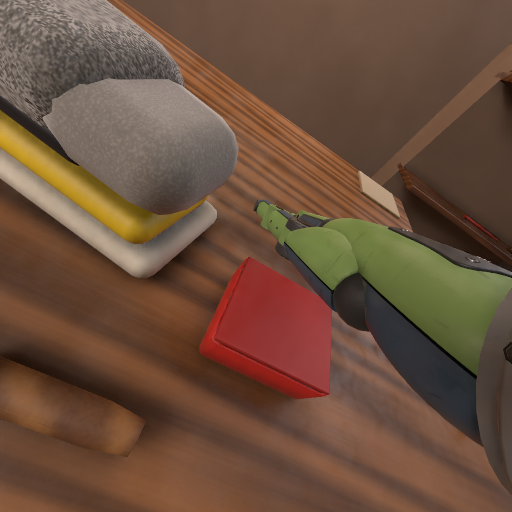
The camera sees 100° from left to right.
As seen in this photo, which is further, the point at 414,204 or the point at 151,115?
the point at 414,204

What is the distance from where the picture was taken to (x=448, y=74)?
1074 millimetres

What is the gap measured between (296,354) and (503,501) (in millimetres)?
393

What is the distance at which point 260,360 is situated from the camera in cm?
19.3

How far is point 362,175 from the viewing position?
80.1cm

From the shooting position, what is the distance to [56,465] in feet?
0.476

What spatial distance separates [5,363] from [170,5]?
70.87 inches

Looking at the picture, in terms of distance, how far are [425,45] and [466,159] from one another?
58.3 cm

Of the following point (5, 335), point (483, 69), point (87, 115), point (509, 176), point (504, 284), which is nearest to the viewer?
point (504, 284)

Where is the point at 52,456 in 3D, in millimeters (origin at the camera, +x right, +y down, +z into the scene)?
(-139, 137, 146)

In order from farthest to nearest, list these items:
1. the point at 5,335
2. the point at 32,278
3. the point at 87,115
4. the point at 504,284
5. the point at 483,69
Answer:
the point at 483,69
the point at 32,278
the point at 5,335
the point at 87,115
the point at 504,284

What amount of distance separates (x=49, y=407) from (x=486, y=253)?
1.957 meters

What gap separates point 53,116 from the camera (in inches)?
5.62

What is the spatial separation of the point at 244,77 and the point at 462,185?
1.363 m

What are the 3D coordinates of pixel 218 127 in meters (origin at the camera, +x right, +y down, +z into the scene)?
(-0.033, -0.112, 0.186)

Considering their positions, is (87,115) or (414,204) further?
(414,204)

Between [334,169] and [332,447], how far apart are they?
28.64 inches

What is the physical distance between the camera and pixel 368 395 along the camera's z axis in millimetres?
290

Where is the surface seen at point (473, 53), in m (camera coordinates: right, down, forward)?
(1.025, -0.954, 1.009)

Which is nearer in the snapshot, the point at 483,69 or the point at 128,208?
the point at 128,208

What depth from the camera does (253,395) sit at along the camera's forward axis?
0.738ft

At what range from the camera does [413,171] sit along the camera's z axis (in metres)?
1.125

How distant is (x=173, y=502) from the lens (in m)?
0.160
